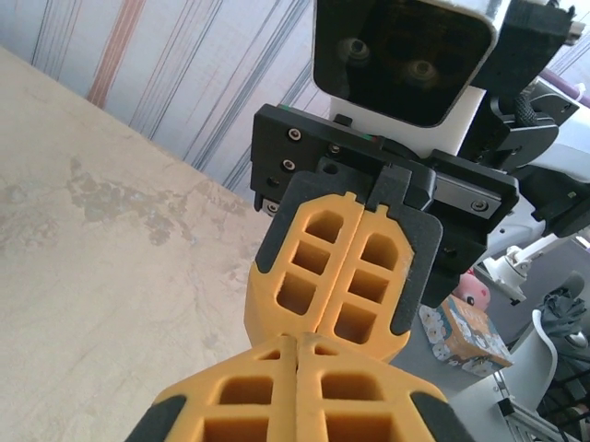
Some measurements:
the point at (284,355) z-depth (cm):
8
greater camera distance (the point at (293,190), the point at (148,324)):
point at (148,324)
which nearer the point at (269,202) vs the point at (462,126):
point at (462,126)
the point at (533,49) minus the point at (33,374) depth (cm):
-22
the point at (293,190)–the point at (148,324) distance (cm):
35
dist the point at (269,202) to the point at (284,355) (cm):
10
